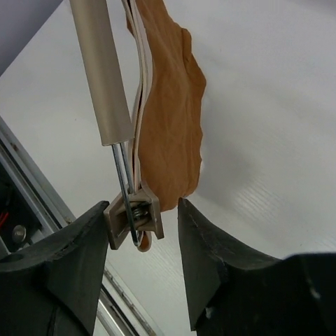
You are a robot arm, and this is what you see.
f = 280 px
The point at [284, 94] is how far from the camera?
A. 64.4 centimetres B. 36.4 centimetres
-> B
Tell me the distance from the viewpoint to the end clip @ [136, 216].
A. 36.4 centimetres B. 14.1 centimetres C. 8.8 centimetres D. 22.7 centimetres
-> B
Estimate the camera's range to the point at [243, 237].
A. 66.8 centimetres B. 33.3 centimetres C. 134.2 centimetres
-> B
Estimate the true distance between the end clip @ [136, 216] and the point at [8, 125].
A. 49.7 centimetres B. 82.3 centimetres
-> A
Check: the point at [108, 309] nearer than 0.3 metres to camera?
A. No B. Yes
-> A
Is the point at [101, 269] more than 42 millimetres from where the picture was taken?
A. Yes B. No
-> A
